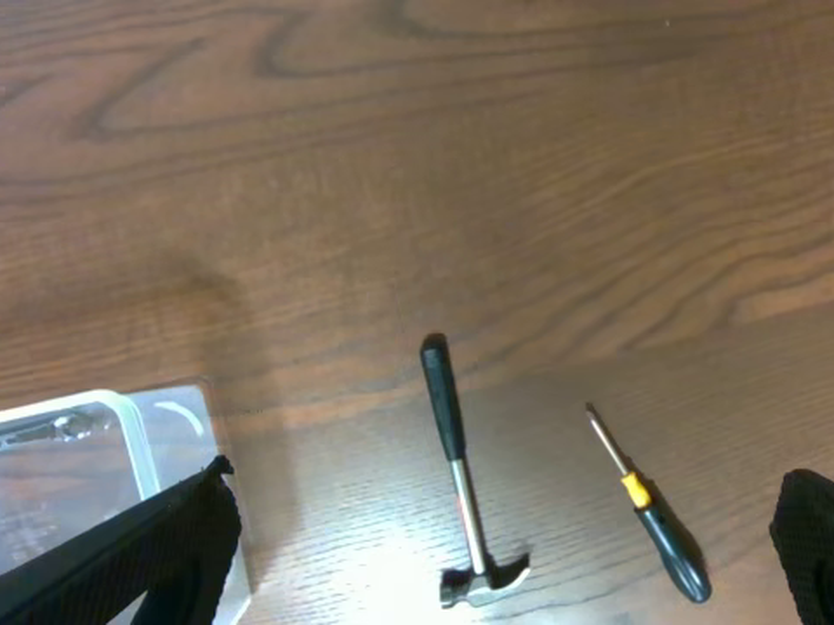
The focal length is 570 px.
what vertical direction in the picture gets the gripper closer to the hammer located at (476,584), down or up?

down

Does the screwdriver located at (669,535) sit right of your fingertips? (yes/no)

yes

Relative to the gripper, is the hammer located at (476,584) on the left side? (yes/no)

yes

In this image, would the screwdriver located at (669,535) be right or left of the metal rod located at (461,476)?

right

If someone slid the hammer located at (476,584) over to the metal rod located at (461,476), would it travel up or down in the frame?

up

